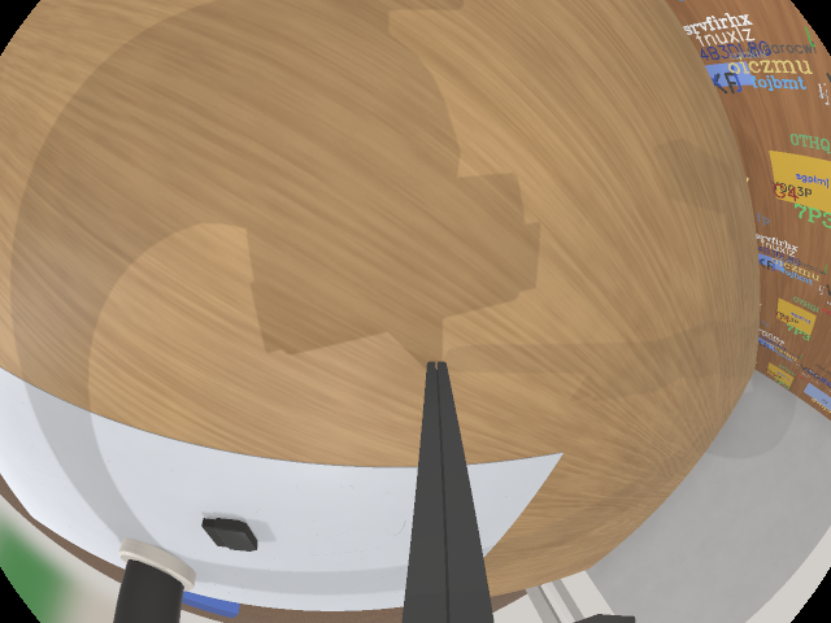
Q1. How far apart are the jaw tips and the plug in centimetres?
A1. 18.7 centimetres.

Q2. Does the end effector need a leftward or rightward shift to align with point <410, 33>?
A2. Left.

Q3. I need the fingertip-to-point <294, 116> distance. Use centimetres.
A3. 12.0 centimetres.

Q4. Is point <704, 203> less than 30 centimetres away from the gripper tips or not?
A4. Yes.

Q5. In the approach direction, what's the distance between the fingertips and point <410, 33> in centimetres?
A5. 5.6 centimetres.

